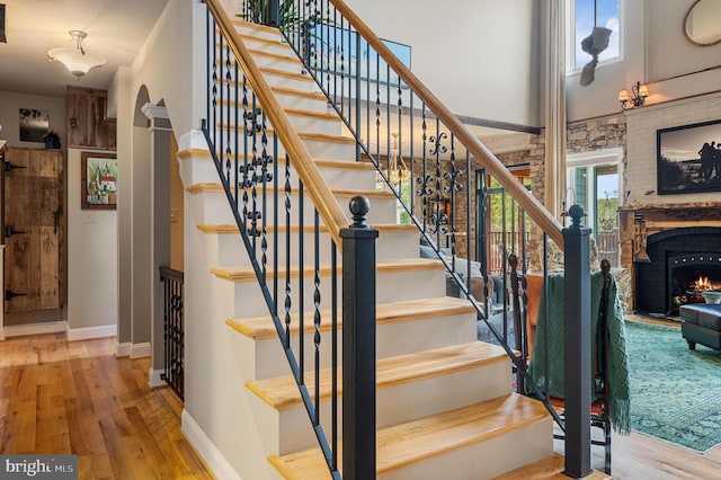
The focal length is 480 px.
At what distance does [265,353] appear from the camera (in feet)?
6.57

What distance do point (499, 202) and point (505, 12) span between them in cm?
454

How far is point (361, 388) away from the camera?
134 centimetres

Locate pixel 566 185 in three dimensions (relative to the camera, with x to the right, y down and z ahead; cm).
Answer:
(340, -90, 800)

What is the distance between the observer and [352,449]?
4.49 ft

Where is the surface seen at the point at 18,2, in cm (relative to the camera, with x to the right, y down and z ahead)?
(-224, -155, 316)

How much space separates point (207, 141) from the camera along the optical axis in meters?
2.72

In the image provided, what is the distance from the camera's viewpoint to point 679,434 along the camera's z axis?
2.83m

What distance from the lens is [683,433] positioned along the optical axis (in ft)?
9.34

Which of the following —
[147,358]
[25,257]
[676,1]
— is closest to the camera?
[147,358]

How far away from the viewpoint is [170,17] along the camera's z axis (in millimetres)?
3166

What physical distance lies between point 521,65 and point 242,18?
481 centimetres

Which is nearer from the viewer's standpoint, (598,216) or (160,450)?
(160,450)

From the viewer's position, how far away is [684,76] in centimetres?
645

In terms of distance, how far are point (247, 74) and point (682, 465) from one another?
9.42 ft

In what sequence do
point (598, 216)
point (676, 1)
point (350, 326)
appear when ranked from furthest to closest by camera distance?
point (598, 216), point (676, 1), point (350, 326)

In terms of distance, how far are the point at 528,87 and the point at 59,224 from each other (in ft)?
23.6

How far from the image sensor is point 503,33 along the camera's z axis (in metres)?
7.74

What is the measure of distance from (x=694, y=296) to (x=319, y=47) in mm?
5881

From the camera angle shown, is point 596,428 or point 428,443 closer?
point 428,443

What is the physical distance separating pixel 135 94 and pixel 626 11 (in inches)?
271

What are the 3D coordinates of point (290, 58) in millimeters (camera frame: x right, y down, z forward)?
(-570, -1474, 3914)

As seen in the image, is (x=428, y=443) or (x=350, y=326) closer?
(x=350, y=326)
